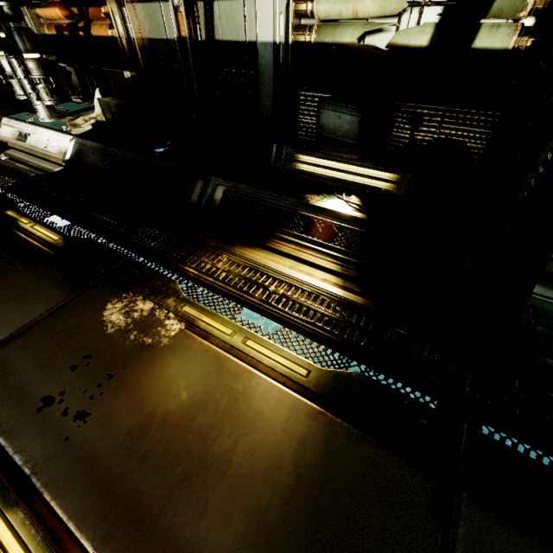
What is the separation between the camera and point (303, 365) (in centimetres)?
228

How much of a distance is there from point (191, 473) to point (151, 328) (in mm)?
1293

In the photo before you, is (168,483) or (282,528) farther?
(168,483)

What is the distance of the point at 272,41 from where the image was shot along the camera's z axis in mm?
4242

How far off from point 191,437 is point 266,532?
28.6 inches

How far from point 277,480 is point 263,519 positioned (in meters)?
0.20

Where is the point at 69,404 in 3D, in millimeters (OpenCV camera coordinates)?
(-1569, 973, 2096)

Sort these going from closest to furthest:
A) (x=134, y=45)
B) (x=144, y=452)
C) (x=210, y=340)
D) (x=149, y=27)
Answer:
(x=144, y=452), (x=210, y=340), (x=149, y=27), (x=134, y=45)

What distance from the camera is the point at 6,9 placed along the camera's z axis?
4777 mm

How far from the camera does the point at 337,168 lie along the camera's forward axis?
3.75 meters

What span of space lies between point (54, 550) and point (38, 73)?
7536 millimetres

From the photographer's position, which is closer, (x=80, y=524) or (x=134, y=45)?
(x=80, y=524)

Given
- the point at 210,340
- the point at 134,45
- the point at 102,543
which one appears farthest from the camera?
the point at 134,45

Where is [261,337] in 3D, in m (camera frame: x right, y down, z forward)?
(-0.14, 0.55, 2.48)

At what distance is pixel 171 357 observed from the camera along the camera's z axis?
2385 mm

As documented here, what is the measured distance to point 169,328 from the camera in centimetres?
260

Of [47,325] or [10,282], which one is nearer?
[47,325]

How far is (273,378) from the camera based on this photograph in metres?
2.24

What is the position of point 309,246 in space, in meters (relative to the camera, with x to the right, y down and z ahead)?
(0.41, -0.37, 3.40)

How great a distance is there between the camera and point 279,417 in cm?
202

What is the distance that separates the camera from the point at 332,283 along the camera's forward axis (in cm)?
303

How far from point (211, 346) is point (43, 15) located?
9.31m

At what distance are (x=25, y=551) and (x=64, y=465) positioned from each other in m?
0.41
